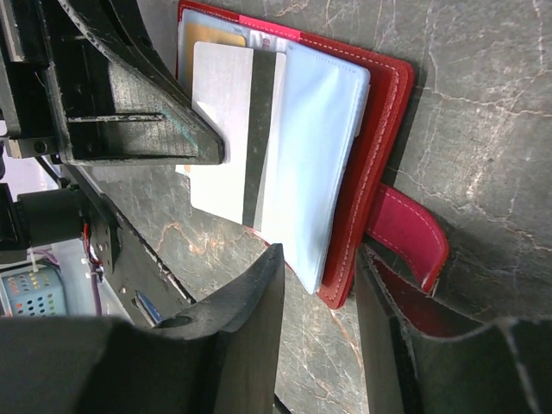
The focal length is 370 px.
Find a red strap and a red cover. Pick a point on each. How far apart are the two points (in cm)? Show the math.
Red strap: pixel (408, 237), depth ≈ 13.1 cm
Red cover: pixel (386, 95), depth ≈ 12.3 cm
Difference in the image plane ≈ 4.9 cm
Depth difference = 13.1 - 12.3 = 0.8 cm
Total distance = sqrt(difference in the image plane^2 + depth difference^2) = sqrt(4.9^2 + 0.8^2) = 5.0 cm
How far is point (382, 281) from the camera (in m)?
0.102
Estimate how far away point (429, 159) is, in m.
0.124
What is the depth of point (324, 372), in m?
0.187
